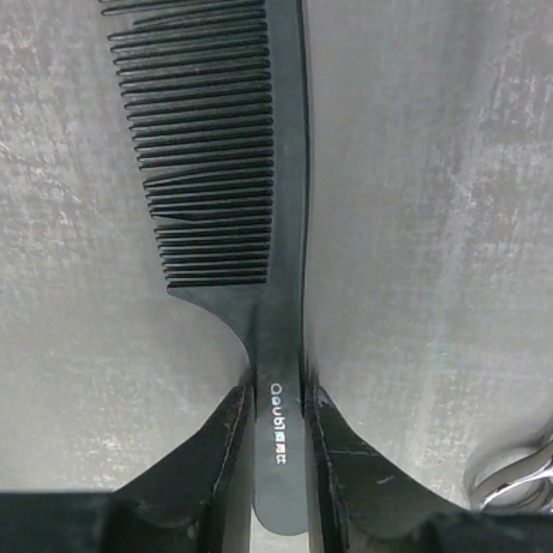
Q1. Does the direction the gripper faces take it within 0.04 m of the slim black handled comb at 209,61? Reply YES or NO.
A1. NO

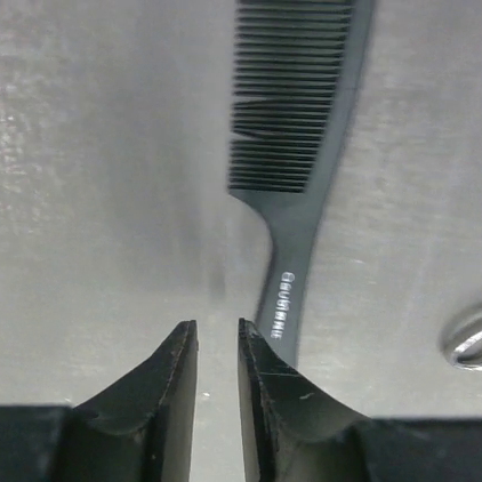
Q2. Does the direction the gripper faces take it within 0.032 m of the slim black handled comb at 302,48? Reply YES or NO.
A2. NO

